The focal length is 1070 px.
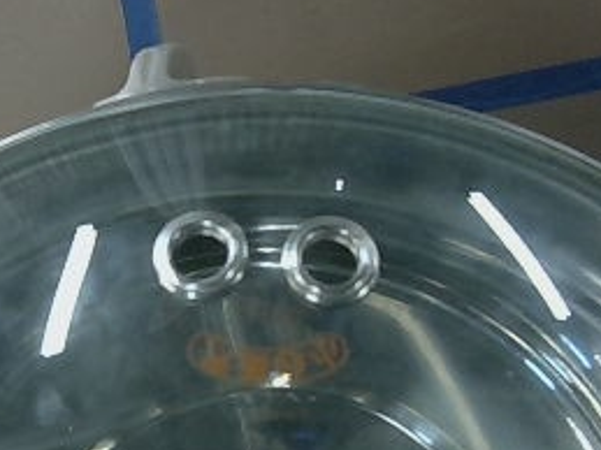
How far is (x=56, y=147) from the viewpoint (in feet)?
0.656

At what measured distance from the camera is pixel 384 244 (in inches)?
8.86

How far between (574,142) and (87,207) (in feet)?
0.564

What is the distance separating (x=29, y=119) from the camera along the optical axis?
0.332 m

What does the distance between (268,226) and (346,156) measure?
25 mm

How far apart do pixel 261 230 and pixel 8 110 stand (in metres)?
0.143

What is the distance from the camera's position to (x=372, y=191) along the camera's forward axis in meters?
0.210

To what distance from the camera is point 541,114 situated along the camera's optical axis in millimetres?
330

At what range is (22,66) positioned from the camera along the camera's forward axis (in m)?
0.334

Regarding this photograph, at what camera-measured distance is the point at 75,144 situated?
201 millimetres

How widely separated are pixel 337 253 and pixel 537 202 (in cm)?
4.7

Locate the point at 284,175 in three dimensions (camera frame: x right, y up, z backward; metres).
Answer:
(-0.003, 0.010, -0.210)

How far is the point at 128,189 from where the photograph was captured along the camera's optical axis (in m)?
0.210

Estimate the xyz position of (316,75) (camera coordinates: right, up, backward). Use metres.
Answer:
(0.005, 0.046, -0.333)

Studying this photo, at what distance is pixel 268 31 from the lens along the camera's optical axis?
13.14 inches

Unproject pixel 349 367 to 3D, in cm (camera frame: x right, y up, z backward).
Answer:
(1.2, -3.5, -26.4)
